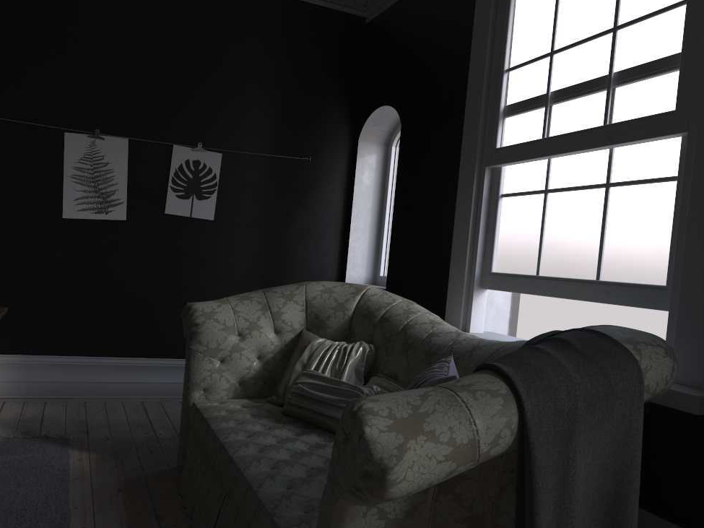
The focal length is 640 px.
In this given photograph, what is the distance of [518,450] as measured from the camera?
4.74 ft

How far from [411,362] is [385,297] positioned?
61cm

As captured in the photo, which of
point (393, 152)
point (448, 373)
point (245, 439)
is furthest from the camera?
point (393, 152)

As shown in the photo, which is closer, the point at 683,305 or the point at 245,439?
the point at 683,305

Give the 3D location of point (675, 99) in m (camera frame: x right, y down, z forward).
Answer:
(1.33, -0.68, 2.65)

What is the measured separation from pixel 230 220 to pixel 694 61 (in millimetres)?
3832

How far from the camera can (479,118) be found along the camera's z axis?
3858 millimetres

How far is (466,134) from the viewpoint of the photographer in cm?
396

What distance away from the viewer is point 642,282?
2.78m

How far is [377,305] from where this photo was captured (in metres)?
3.69

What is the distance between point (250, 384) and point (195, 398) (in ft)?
1.04

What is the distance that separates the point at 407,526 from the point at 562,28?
2.73 meters

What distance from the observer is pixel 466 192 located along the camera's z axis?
3.91m

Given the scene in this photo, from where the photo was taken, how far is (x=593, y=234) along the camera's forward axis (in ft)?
10.1

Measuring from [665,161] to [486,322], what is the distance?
62.3 inches

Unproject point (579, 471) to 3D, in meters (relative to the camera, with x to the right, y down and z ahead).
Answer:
(0.54, 0.49, 1.50)

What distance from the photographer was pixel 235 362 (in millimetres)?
3641

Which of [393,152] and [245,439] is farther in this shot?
[393,152]

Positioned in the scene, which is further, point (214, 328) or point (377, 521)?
point (214, 328)

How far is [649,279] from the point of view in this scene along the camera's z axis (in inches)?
108

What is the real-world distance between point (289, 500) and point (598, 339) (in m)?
1.14

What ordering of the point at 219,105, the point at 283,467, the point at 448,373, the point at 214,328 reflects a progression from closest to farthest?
the point at 283,467 < the point at 448,373 < the point at 214,328 < the point at 219,105

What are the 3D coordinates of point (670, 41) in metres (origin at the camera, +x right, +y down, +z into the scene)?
(1.33, -0.93, 2.70)
